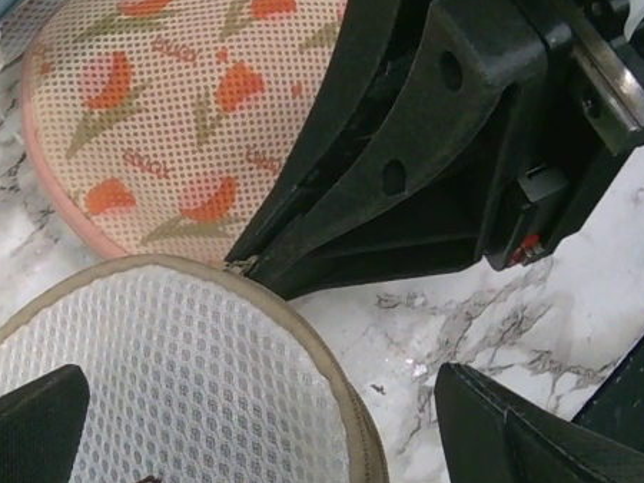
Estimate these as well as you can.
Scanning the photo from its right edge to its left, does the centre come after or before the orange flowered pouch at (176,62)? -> Before
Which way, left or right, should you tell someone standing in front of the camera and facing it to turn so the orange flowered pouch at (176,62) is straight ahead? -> Right
